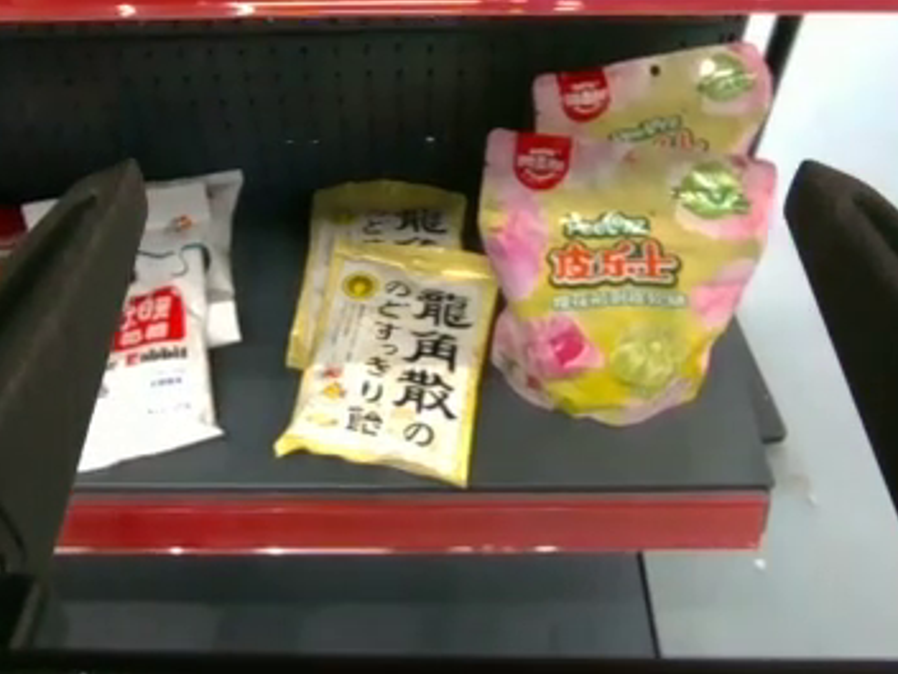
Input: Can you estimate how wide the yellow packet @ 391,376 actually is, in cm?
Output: Approximately 11.8 cm.
